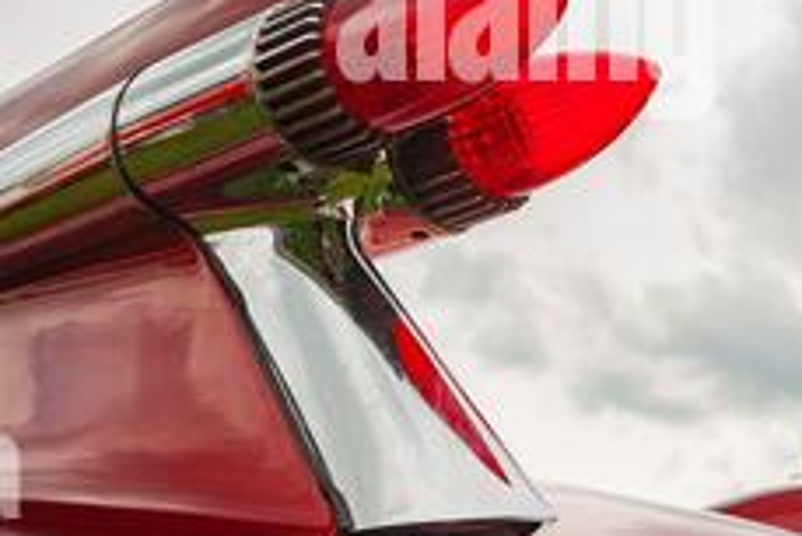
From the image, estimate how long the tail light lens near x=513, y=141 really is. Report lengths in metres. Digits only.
0.20
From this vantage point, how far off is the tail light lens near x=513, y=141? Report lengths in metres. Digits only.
1.55
